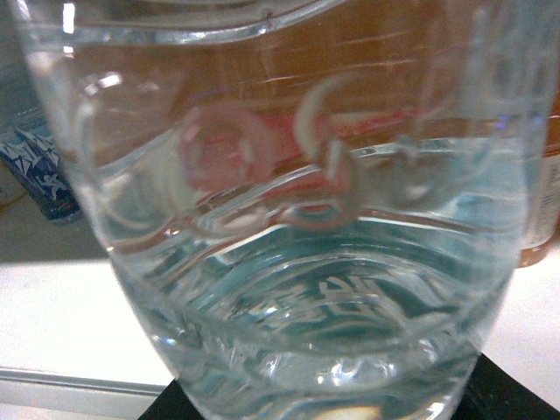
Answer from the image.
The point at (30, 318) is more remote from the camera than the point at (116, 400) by 8.0 cm.
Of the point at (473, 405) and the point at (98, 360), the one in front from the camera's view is the point at (473, 405).
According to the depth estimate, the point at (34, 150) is 42.8 cm from the camera.
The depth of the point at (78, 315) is 34.3 cm.
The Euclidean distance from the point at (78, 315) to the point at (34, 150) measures 22.5 cm.
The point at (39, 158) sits 43.6 cm from the camera.
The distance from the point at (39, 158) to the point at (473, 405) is 51.8 cm.
